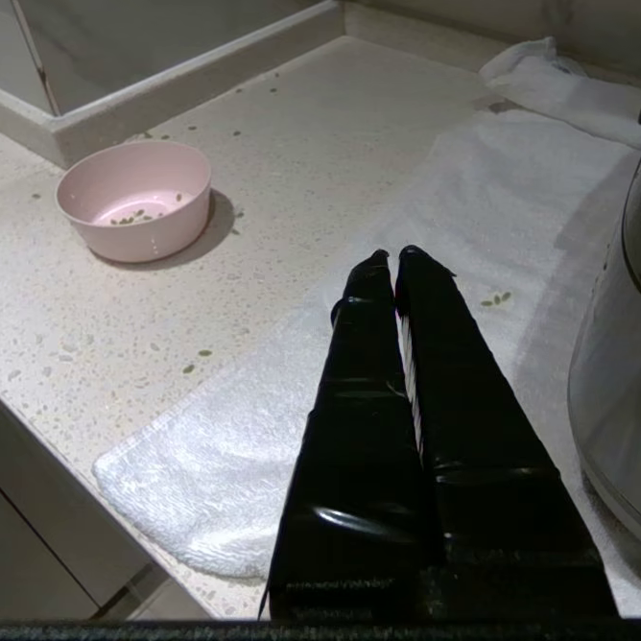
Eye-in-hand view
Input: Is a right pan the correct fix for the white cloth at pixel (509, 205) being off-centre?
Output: yes
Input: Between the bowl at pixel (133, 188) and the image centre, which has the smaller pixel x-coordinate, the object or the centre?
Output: the object
